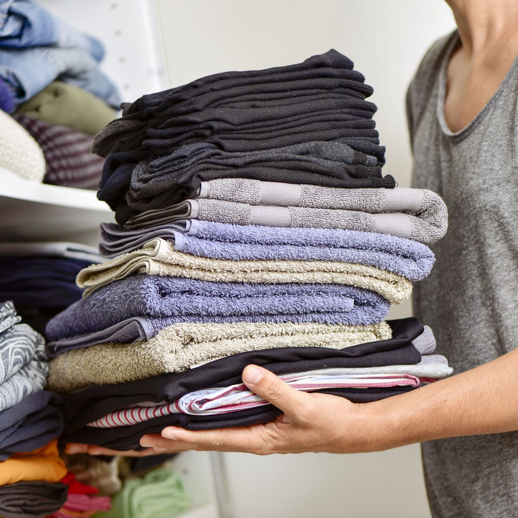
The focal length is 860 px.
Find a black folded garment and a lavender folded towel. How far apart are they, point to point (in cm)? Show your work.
Black folded garment: pixel (226, 377), depth ~ 63.9 cm
Lavender folded towel: pixel (204, 306), depth ~ 64.6 cm
Gap in the image plane ~ 5.5 cm
Depth gap = 64.6 - 63.9 = 0.7 cm
Total distance = sqrt(gap in the image plane**2 + depth gap**2) = sqrt(5.5**2 + 0.7**2) = 5.5 cm
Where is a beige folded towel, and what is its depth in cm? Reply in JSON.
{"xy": [196, 350], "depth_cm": 63.7}
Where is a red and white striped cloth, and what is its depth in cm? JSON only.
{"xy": [244, 396], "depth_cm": 63.9}
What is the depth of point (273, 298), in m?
0.67
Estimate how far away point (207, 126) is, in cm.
64.8
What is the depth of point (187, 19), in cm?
80.3
